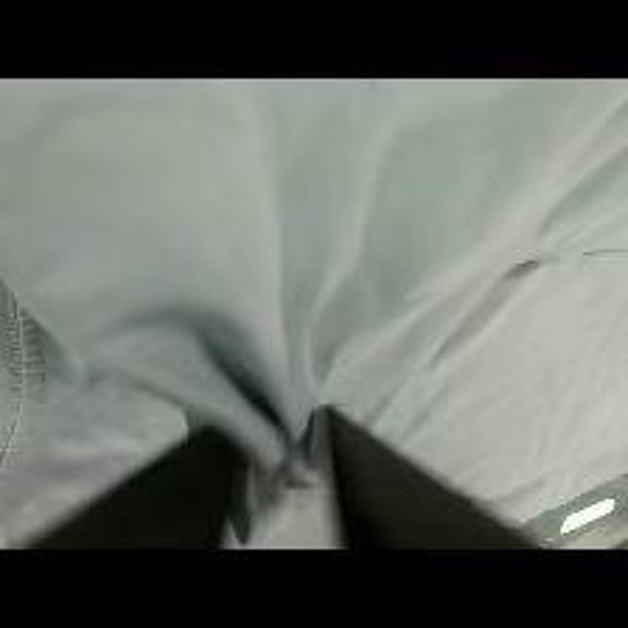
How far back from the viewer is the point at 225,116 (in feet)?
0.668

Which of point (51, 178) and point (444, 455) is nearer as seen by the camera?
point (51, 178)

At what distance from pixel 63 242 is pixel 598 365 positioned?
31.7 cm

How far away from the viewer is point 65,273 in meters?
0.205

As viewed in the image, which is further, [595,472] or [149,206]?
[595,472]

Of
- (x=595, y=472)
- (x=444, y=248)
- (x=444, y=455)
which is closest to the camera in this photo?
(x=444, y=248)

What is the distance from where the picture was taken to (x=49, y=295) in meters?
0.205

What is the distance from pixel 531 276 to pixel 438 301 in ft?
0.181

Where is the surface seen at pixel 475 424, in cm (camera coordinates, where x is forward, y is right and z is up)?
(36.0, 9.8, -5.3)

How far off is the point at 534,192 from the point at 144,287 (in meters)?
0.172

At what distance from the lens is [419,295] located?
28.8 cm

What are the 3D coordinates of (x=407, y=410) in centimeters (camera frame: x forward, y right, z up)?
(32.6, 5.6, -4.2)

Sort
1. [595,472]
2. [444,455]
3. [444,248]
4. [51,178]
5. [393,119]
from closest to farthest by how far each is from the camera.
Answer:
[51,178], [393,119], [444,248], [444,455], [595,472]

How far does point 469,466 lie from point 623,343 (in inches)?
4.63

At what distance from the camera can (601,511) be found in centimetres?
50.9

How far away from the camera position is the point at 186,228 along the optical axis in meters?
0.218

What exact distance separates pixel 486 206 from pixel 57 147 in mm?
172

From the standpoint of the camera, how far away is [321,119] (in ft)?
0.720

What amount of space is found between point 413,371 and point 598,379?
0.155 m

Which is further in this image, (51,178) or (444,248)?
(444,248)

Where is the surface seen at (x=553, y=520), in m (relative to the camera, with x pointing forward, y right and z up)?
(0.474, 0.184, -0.138)

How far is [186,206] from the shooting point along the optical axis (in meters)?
0.214

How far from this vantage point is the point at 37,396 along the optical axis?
0.221 m
